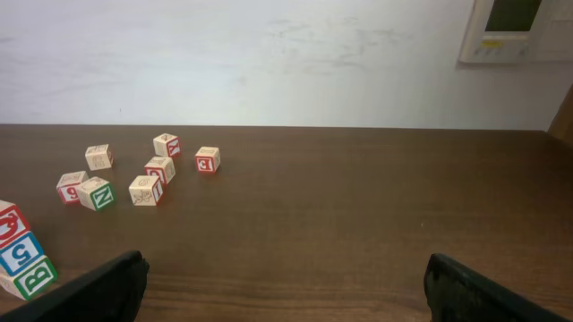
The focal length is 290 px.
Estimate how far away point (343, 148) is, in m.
0.541
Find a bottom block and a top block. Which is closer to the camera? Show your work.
Bottom block: at (24, 284), depth ~ 26.2 cm
Top block: at (166, 142), depth ~ 48.8 cm
Compare the depths: 26.2 < 48.8
Answer: bottom block
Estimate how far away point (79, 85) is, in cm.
59.4
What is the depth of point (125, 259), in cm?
8.4
